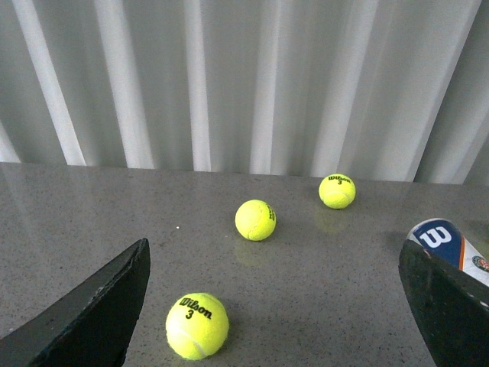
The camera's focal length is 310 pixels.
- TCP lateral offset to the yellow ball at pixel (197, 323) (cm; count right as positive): -5.7
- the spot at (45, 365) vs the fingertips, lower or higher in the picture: lower
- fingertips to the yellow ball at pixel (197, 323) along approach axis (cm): 12.4
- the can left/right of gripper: right
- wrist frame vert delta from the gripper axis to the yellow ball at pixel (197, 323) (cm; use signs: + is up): -20.7
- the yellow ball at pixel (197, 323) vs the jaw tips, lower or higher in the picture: lower
